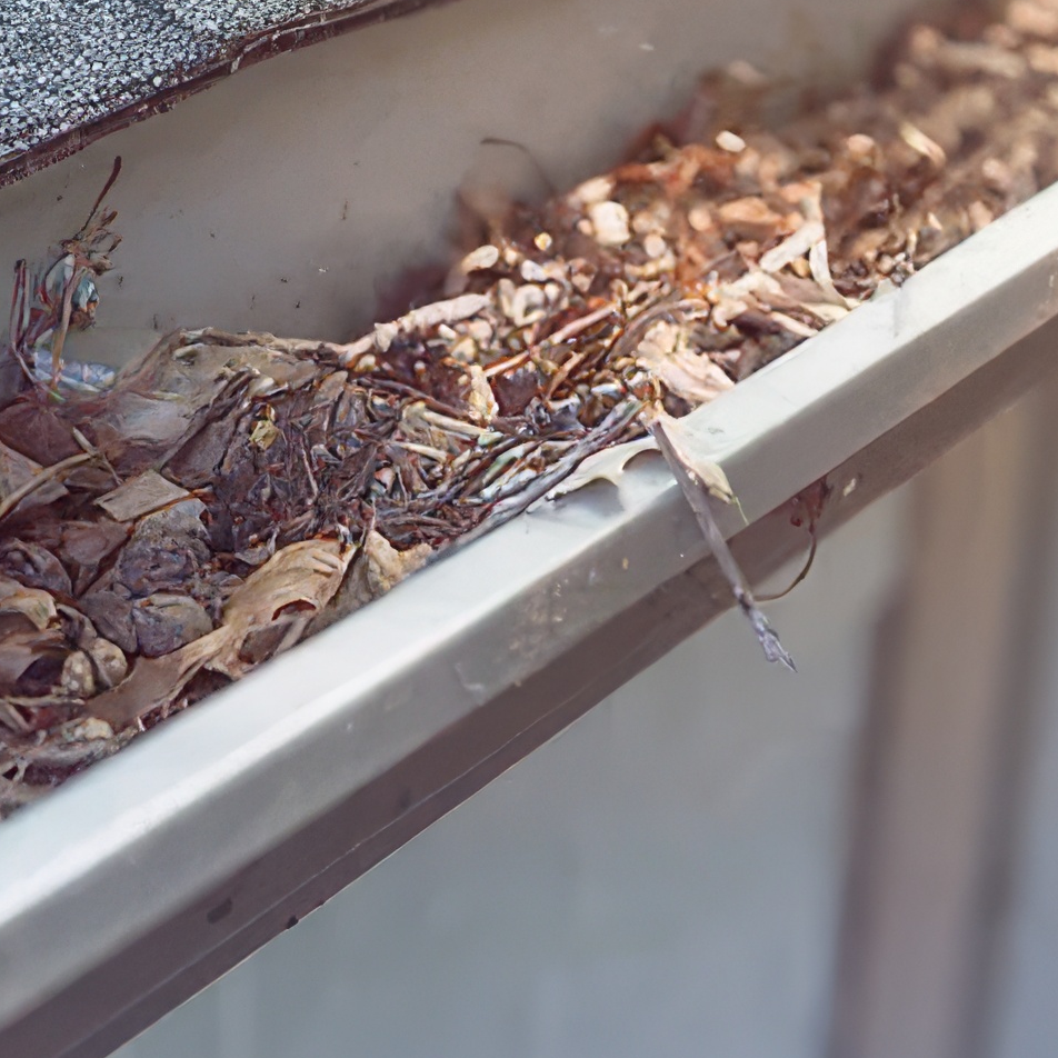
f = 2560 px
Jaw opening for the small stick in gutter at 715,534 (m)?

Approx. 0.004 m.

